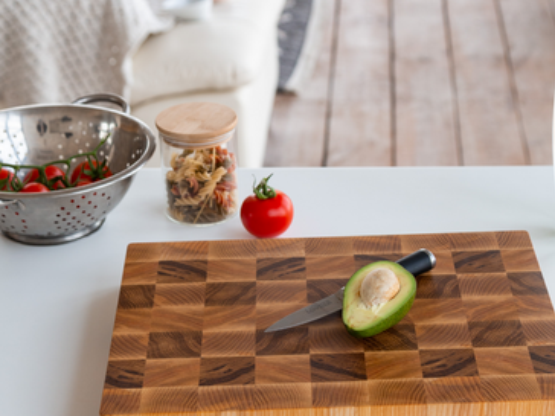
<question>What's the kitchen knife near [336, 299]'s width? Round it.</question>
<answer>roughly 2 centimetres</answer>
<question>how wide the halved avocado near [377, 297] is? Round it.</question>
<answer>roughly 6 centimetres</answer>
<question>Would a 4.4 centimetres slot accommodate the red tomato near [267, 211] widthwise? Answer yes or no.</question>
<answer>no</answer>
